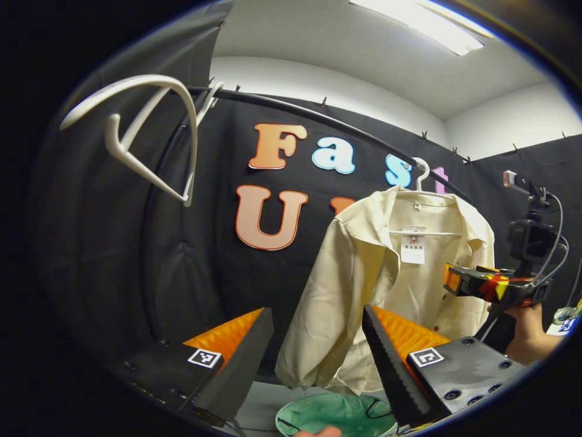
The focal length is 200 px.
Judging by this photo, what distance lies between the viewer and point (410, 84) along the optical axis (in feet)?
4.466

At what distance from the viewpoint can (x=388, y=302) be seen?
0.354m

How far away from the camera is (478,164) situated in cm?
99.4

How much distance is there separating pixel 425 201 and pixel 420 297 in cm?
25.5

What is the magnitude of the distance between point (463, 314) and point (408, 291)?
0.162 m

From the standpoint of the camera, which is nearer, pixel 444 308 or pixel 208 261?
pixel 444 308

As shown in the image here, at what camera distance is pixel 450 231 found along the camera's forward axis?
31.9 centimetres

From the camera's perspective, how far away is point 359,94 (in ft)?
4.829

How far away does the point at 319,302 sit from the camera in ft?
1.223

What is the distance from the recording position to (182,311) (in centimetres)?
66.8

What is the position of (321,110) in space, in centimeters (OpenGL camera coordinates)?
(16.0, 73.9, -99.5)

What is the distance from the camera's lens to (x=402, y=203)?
38.0cm

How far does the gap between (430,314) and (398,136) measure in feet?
3.822

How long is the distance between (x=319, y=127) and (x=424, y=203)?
84.0 centimetres

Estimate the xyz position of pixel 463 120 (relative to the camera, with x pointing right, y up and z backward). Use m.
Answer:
(2.175, 1.507, -1.436)

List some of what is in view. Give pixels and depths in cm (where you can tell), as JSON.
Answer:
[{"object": "black rail", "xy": [318, 118], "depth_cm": 29.9}, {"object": "empty white hanger", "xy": [154, 139]}, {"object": "green-lined hamper", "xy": [336, 414]}, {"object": "cream shirt", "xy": [379, 291], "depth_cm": 29.4}]

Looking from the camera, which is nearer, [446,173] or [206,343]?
[206,343]

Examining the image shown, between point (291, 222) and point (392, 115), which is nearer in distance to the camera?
point (291, 222)
